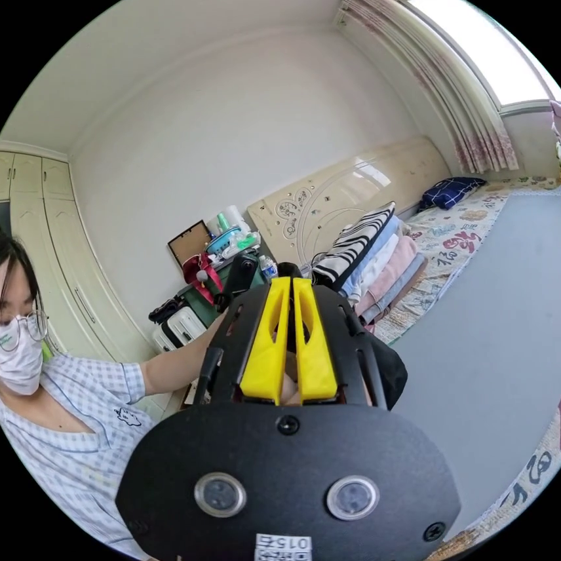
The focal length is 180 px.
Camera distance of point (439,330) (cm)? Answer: 50.3 centimetres
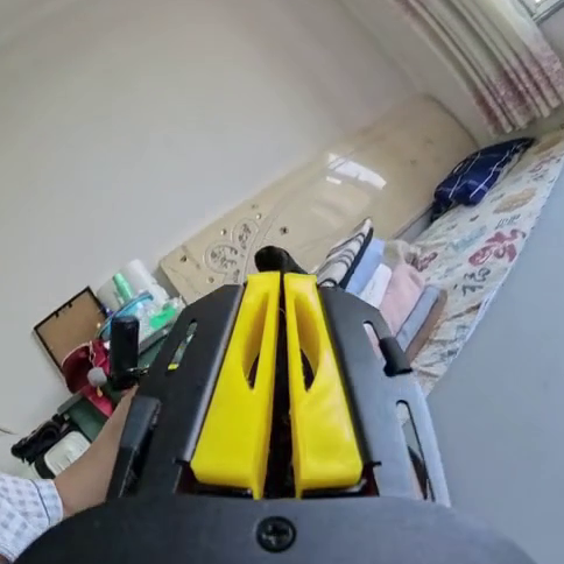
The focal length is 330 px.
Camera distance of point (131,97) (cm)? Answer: 208.9 centimetres
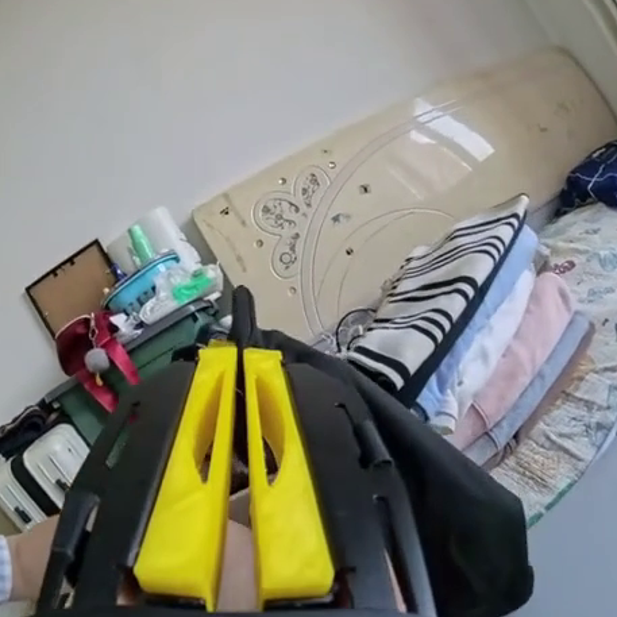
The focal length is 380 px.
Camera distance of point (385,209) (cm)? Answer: 185.9 centimetres
